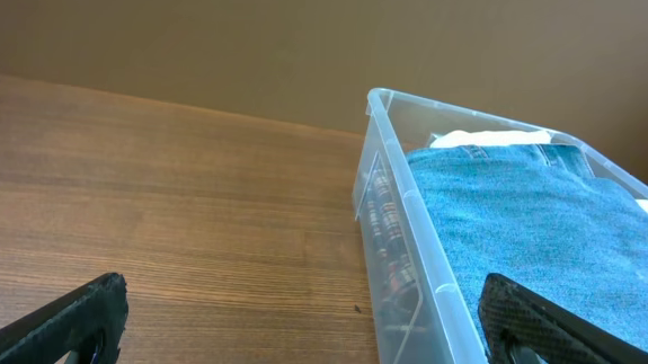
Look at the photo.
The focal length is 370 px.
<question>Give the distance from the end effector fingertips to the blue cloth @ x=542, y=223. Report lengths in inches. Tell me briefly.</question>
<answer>The fingertips are 8.2 inches from the blue cloth @ x=542, y=223.</answer>
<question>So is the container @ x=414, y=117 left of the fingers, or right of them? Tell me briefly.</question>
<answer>Should be right.</answer>
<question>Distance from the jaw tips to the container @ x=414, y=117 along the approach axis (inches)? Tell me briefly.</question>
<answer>Roughly 14.2 inches.</answer>
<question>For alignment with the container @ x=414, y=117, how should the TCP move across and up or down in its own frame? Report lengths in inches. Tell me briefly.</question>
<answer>The gripper should go 5.2 inches right and 3.1 inches down.</answer>
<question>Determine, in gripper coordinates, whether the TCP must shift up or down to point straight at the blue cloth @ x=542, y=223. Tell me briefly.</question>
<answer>Move down.</answer>
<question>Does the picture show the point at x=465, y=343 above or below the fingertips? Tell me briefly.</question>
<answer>The point at x=465, y=343 appears below the fingertips in the picture.</answer>
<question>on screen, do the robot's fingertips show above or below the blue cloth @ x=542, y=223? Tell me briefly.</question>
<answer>The robot's fingertips appear below the blue cloth @ x=542, y=223 in the camera image.</answer>
